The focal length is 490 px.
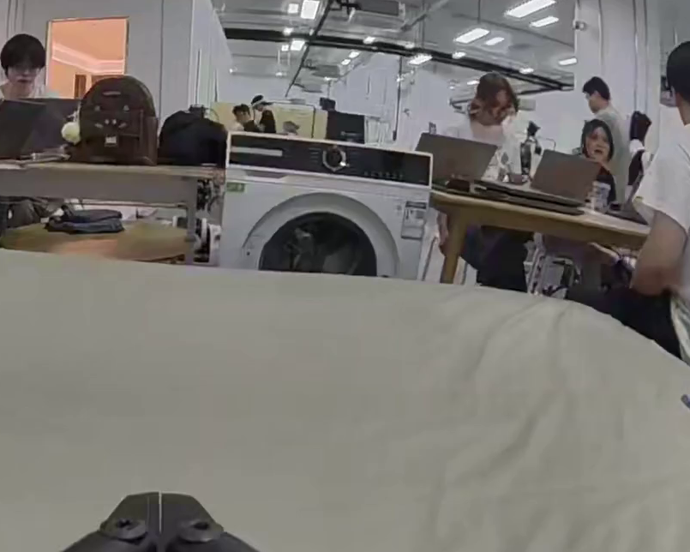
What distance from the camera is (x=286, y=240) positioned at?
1.397 metres

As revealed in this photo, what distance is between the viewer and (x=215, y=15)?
6.427 metres

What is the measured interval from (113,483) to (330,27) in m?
8.296

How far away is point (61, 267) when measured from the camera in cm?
78.4

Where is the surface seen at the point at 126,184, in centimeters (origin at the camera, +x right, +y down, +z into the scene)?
(-61.6, -27.1, 128.6)

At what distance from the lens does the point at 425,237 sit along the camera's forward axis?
56.29 inches

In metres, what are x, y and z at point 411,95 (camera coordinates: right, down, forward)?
(1.240, -2.890, 7.821)

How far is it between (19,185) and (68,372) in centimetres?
123.5

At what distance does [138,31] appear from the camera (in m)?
5.221

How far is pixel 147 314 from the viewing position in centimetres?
63.1

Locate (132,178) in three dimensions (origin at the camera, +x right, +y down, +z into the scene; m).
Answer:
(-0.585, -0.282, 1.261)

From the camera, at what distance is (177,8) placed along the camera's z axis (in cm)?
529.3

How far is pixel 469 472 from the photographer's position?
41.3cm

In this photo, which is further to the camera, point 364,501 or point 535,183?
point 535,183

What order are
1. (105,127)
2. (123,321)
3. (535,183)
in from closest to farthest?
(123,321), (105,127), (535,183)

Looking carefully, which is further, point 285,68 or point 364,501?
point 285,68

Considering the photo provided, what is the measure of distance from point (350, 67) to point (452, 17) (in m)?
2.043

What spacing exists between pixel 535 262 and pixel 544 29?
264.55 inches

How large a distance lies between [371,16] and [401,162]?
7.312m

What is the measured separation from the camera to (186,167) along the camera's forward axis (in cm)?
131.3

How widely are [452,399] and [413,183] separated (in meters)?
0.928

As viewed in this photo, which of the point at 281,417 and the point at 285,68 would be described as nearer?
the point at 281,417

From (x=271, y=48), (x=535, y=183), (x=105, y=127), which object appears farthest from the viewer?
(x=271, y=48)
